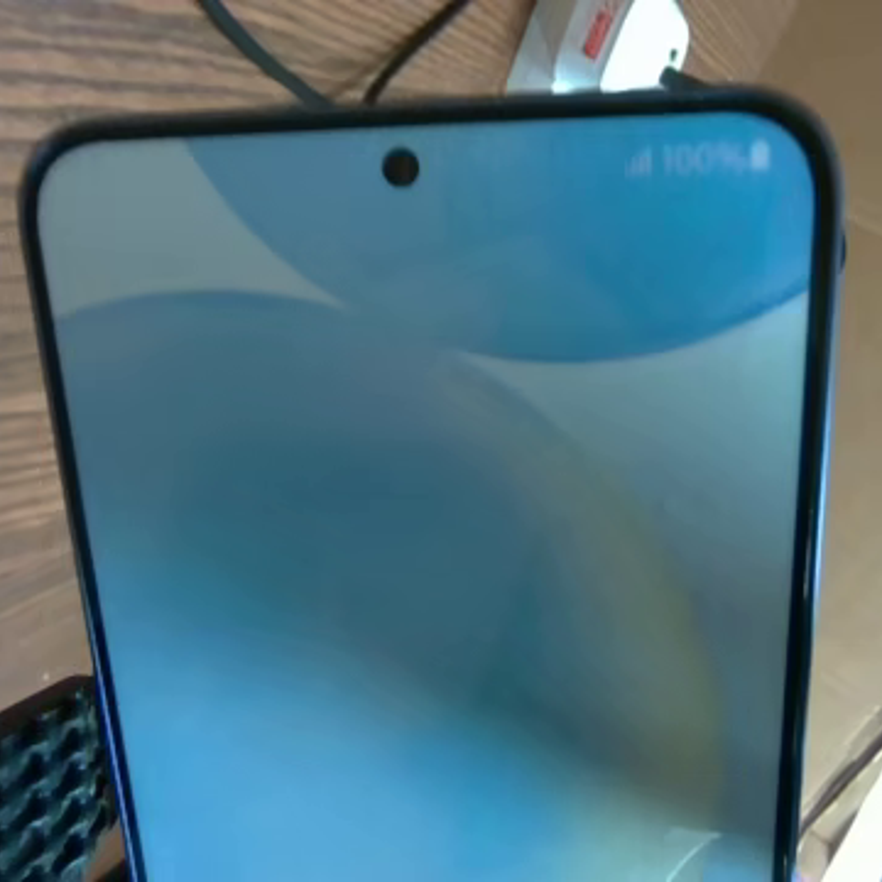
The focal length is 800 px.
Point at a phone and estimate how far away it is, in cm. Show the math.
Pixel: (439, 329)
Edges: (64, 487), (821, 487)
Size in the image = 821 - 64 = 757 px
Physical size ≈ 7.3 cm
Depth = focal length · physical size / size in the image = 800 · 7.3 / 757 = 7.7 cm
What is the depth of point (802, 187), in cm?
6.6
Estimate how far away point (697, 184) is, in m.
0.067
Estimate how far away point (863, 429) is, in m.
0.756
